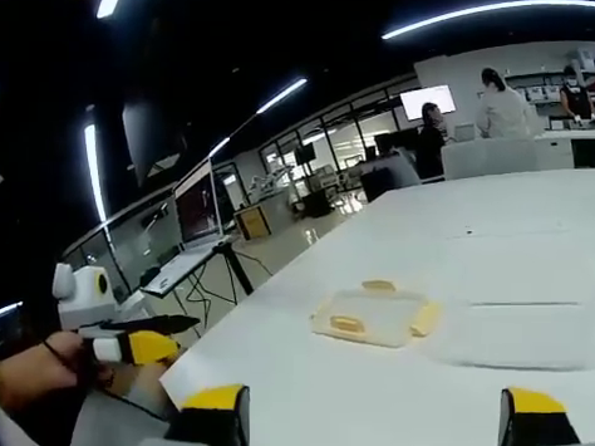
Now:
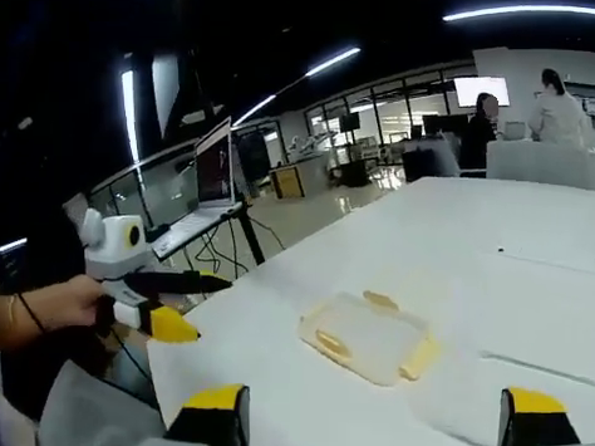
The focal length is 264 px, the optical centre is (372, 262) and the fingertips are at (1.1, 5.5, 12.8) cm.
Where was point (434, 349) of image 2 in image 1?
[435, 310]
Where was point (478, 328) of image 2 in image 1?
[466, 289]
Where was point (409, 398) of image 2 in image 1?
[423, 350]
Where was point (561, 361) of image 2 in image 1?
[540, 296]
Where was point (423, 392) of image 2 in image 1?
[434, 343]
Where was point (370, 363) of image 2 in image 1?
[384, 332]
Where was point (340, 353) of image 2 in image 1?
[356, 331]
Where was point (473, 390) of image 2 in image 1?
[475, 330]
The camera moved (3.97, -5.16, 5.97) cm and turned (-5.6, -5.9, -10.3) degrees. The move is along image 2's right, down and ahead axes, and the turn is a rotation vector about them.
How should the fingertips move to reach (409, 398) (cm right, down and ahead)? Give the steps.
Same point in image 1: (423, 350)
Lens distortion: too large to triangulate
Estimated depth ≈ 24.3 cm
Right of the camera ≈ 3.8 cm
Down from the camera ≈ 14.0 cm
From the fingertips = (right, down, depth) - fingertips = (3.8, 14.0, 24.3) - (1.1, 5.5, 12.8) = (2.7, 8.5, 11.5) cm
Between the fingers? no
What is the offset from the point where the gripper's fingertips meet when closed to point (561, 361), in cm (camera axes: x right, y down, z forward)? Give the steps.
Same point in image 1: (540, 296)
Lens distortion: too large to triangulate
Estimated depth ≈ 22.6 cm
Right of the camera ≈ 21.3 cm
Down from the camera ≈ 11.1 cm
From the fingertips = (right, down, depth) - fingertips = (21.3, 11.1, 22.6) - (1.1, 5.5, 12.8) = (20.2, 5.6, 9.8) cm
Between the fingers? no
